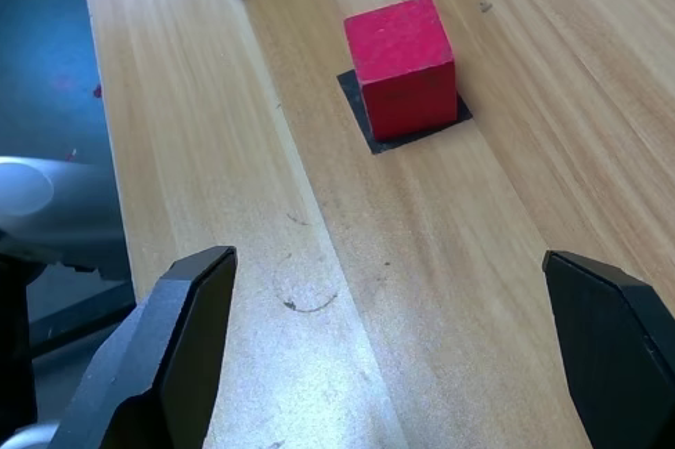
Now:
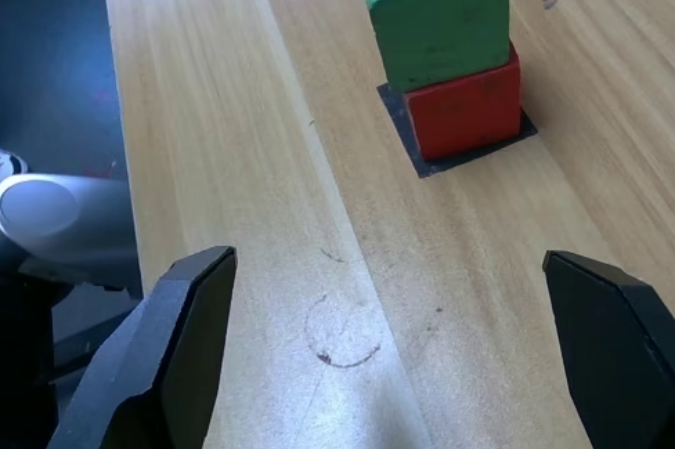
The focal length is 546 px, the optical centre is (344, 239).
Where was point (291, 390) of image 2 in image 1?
[261, 332]
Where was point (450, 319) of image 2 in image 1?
[396, 271]
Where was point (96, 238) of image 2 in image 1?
[68, 217]
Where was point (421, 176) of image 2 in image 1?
[373, 152]
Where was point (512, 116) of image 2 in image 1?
[451, 104]
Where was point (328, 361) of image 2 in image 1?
[293, 307]
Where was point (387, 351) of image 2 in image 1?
[344, 298]
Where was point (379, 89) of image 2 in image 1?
[339, 77]
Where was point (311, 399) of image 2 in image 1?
[279, 339]
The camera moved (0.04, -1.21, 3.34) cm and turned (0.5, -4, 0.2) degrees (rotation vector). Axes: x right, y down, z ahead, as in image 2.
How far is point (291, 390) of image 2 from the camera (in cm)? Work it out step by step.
In image 1: (261, 332)
Lens distortion: small
With the camera's turn undone = (261, 332) rotated by (-0.5, 4, -0.2) degrees = (300, 336)
Disparity in y = 336 - 390 = -54 px
Pixels from centre = 336 - 239 = 97 px
Depth = (focal length * move down - pixels from centre * move ahead) / disparity = (546 * (-1.21) - 97 * 3.34) / (-54) = (-660.66 - 323.98) / (-54) = -984.64 / (-54) = 18.2 cm
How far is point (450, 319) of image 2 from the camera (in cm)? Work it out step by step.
In image 1: (396, 271)
Lens distortion: small
With the camera's turn undone = (396, 271) rotated by (-0.5, 4, -0.2) degrees = (435, 276)
Disparity in y = 276 - 319 = -43 px
Pixels from centre = 276 - 239 = 37 px
Depth = (focal length * move down - pixels from centre * move ahead) / disparity = (546 * (-1.21) - 37 * 3.34) / (-43) = (-660.66 - 123.58) / (-43) = -784.24 / (-43) = 18.2 cm
